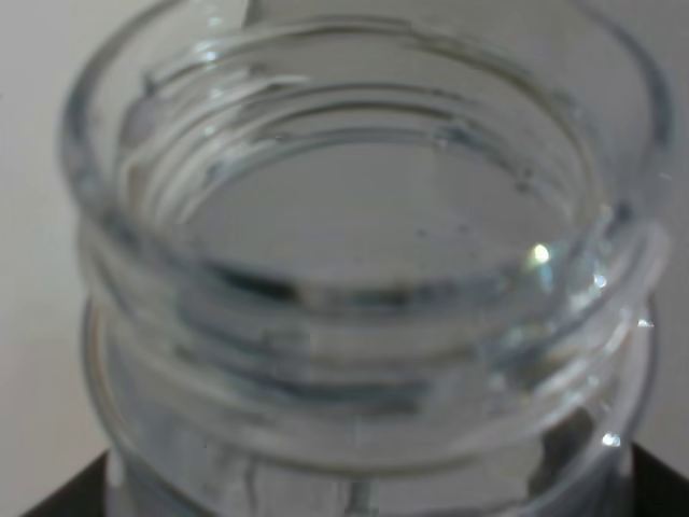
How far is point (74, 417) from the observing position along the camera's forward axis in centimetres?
25.7
